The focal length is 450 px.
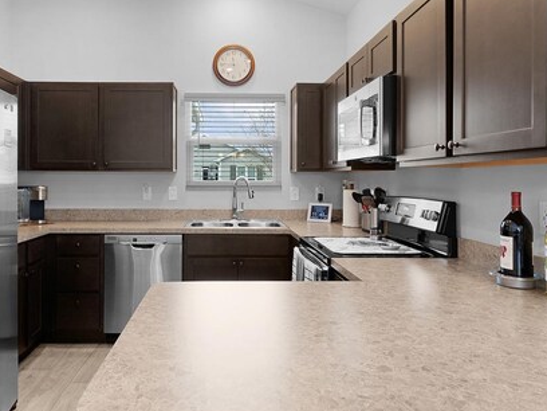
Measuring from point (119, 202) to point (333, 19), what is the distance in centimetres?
251

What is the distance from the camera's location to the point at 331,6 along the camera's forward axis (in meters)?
3.91

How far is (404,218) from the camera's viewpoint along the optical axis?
2727 mm

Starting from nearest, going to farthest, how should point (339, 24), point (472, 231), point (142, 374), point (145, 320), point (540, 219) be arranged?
point (142, 374) → point (145, 320) → point (540, 219) → point (472, 231) → point (339, 24)

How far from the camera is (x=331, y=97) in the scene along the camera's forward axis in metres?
3.40

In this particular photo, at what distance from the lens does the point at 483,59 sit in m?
1.44

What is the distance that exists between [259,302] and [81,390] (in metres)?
1.91

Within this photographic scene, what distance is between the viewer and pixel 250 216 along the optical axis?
4.01 meters

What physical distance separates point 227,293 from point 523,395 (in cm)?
82

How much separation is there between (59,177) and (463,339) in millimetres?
3621

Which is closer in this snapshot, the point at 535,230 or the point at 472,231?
the point at 535,230

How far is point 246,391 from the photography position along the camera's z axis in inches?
29.1

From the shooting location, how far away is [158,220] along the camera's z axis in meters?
3.90

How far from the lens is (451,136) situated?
1660 millimetres

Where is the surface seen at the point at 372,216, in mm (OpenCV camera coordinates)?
(665, 75, 3162)

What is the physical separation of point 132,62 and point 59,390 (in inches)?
105

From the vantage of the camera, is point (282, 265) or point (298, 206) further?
point (298, 206)

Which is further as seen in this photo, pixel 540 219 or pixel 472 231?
pixel 472 231

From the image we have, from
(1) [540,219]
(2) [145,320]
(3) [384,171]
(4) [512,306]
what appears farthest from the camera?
(3) [384,171]

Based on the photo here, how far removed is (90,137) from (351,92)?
6.87 feet

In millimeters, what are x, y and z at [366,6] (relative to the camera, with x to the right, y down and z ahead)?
(716, -1553, 3536)

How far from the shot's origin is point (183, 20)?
3.88 meters

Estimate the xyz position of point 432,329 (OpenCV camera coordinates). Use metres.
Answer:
(0.37, 0.29, 1.12)
